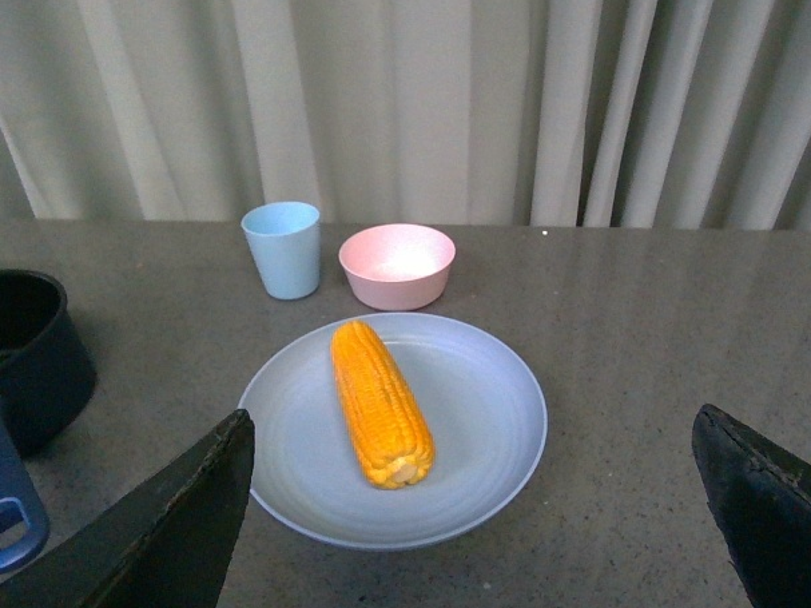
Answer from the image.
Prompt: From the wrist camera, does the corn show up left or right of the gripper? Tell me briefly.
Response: Pretty sure it's left.

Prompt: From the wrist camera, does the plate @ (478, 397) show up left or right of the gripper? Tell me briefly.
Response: Pretty sure it's right.

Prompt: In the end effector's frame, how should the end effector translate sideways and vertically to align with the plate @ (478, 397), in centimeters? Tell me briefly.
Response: Go 3.2 cm to the right and 21.1 cm down.

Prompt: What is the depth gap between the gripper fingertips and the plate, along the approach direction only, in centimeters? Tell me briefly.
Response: It's 25.7 cm.

